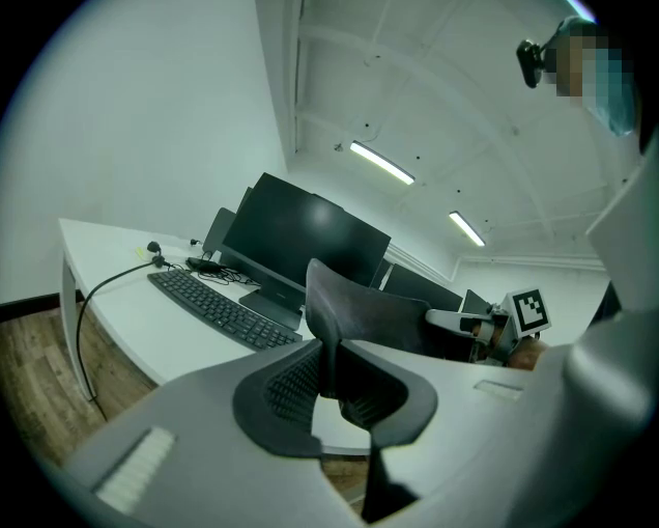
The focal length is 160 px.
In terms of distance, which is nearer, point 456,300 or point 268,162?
point 456,300

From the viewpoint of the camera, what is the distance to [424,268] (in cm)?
353.1

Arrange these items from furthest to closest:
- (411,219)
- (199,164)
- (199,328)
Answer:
(411,219), (199,164), (199,328)

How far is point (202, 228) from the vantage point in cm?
148.0

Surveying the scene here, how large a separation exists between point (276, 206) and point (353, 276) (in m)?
0.363

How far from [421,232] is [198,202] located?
14.219ft

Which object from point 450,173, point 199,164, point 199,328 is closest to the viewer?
point 199,328

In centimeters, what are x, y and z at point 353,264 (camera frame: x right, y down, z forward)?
(8.4, 0.0, 53.5)

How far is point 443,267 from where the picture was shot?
3.615 metres

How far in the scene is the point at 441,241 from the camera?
3638mm

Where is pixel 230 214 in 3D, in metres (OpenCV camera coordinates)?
(-0.468, -0.235, 0.647)

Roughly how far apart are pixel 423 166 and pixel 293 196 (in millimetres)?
3121

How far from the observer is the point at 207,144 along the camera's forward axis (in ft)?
3.279

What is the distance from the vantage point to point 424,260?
355.4cm

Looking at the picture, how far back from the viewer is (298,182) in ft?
10.819

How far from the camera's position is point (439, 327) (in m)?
0.190

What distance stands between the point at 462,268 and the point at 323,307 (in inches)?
201.29

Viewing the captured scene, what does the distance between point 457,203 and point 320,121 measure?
3.215 metres

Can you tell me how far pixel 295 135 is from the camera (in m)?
2.799

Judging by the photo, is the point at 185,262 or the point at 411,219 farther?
the point at 411,219

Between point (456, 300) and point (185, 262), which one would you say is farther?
point (456, 300)

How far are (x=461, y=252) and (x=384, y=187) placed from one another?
116.00 inches

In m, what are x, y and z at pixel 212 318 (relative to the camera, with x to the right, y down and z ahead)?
(-0.247, 0.118, 0.277)
